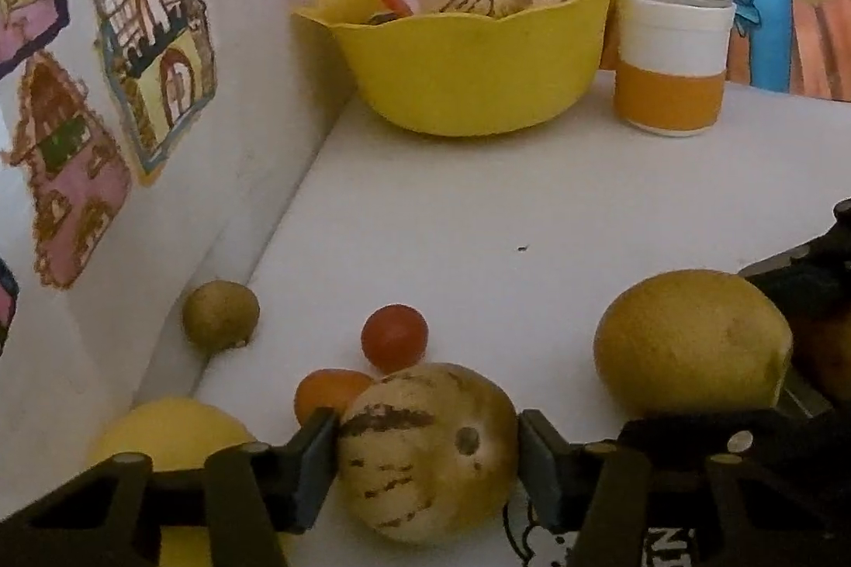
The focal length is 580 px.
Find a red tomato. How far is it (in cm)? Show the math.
Location: (396, 337)
Edge pixels: (362, 352), (427, 323)
Span in pixels = √((427 - 362)² + (352 - 323)²) = 71 px
Real span ≈ 2.6 cm
Depth = focal length × real span / span in pixels = 580 × 2.6 / 71 = 21.2 cm
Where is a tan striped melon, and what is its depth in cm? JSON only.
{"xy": [427, 450], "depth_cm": 13.1}
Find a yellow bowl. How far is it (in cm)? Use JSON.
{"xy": [469, 49], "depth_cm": 28.8}
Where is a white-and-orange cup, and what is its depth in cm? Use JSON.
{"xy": [671, 49], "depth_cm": 31.9}
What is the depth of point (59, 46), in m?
0.119
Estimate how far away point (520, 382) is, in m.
0.203
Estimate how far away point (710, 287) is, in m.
0.152
